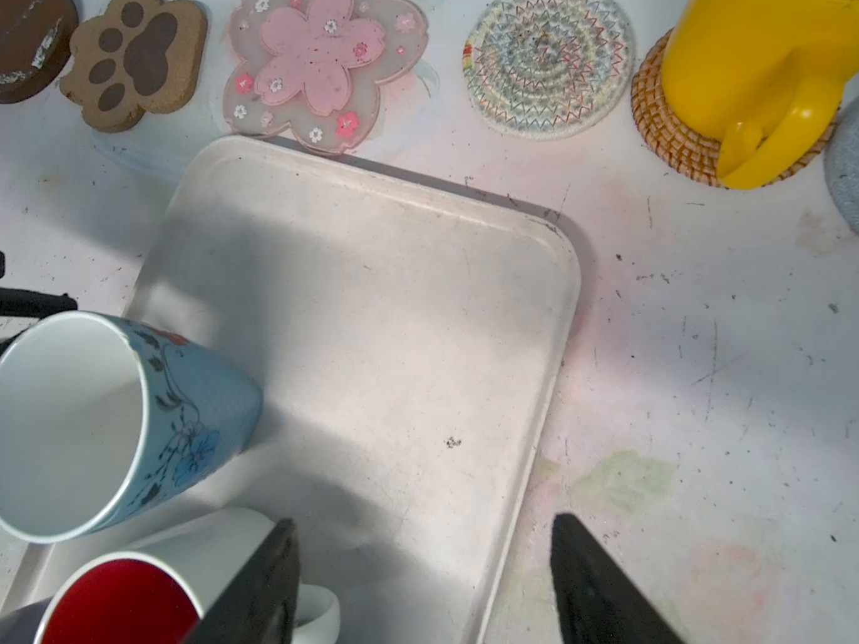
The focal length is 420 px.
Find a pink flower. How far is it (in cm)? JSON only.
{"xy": [316, 51], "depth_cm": 31.1}
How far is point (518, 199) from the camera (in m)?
0.264
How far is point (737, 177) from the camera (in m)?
0.198
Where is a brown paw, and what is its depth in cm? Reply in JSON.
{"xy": [135, 60], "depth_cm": 33.3}
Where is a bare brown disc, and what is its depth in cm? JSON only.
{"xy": [17, 37], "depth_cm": 35.2}
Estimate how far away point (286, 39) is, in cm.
31.8
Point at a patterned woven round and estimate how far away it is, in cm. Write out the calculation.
Location: (551, 58)
Edge pixels: (467, 86), (633, 30)
Apparent size = √((633 - 467)² + (86 - 30)²) = 175 px
Real size ≈ 10.6 cm
Depth = focal length · real size / apparent size = 420 · 10.6 / 175 = 25.4 cm
